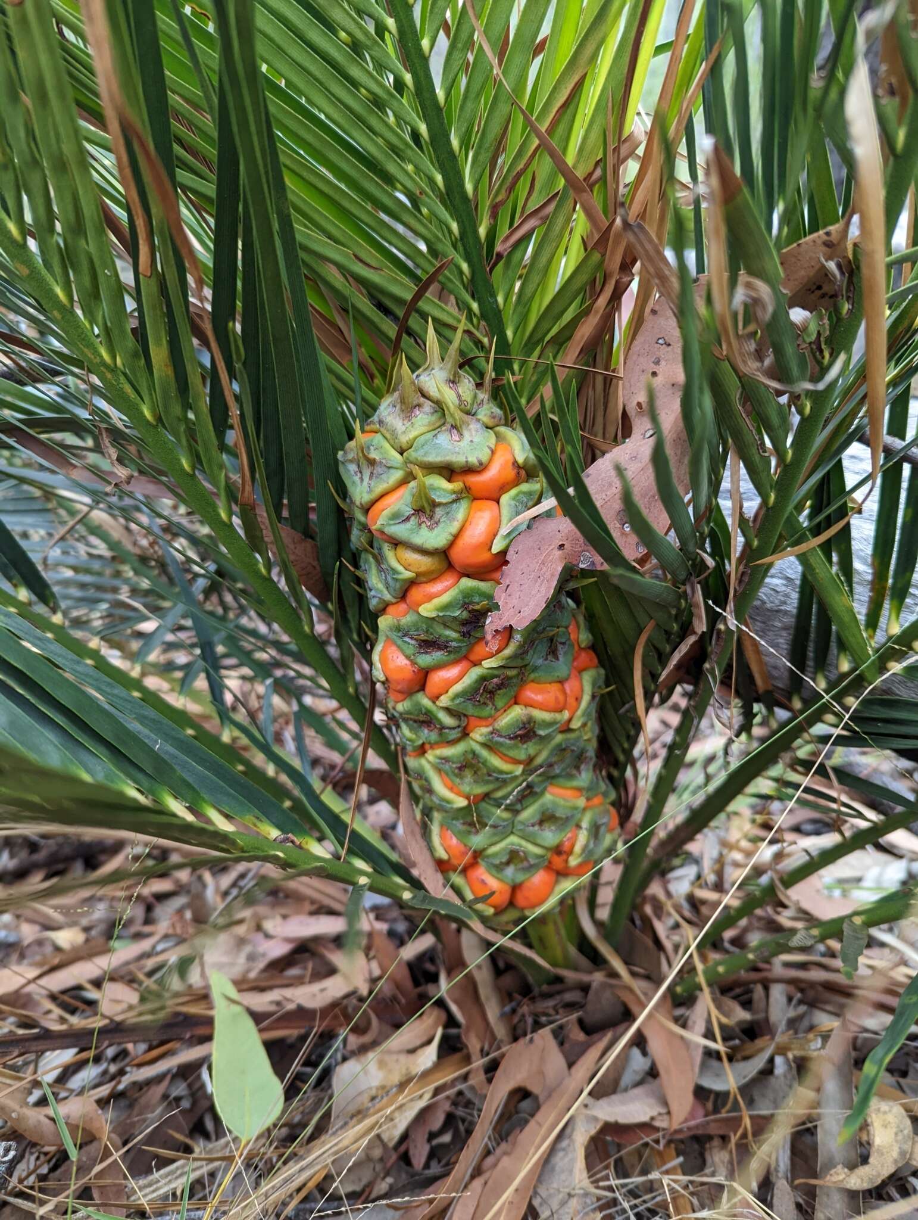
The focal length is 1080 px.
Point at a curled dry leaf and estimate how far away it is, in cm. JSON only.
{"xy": [605, 481], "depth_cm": 40.1}
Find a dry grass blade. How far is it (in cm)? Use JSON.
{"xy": [871, 249], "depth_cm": 31.5}
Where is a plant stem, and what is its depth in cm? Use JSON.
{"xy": [739, 616], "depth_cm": 44.4}
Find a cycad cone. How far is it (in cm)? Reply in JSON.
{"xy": [443, 657], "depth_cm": 42.8}
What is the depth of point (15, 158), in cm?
36.0
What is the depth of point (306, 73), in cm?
41.1
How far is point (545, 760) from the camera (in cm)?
47.1
